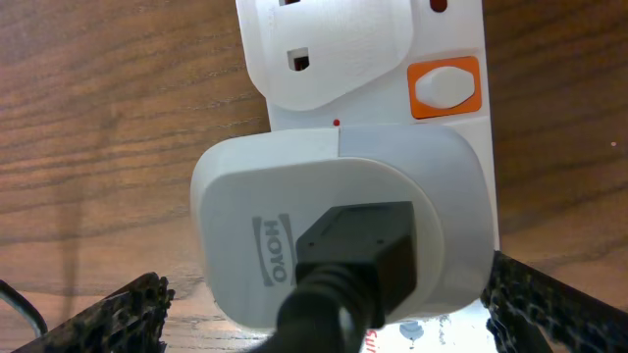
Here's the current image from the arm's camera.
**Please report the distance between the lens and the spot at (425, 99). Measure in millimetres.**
The spot at (425, 99) sits about 88 mm away.

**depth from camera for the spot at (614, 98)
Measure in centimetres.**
It's about 10 cm away.

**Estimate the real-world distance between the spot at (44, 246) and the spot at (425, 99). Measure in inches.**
The distance is about 7 in.

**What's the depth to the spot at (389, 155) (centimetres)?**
About 6 cm from the camera.

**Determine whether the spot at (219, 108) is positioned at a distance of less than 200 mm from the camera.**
Yes.

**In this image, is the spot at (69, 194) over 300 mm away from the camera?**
No.

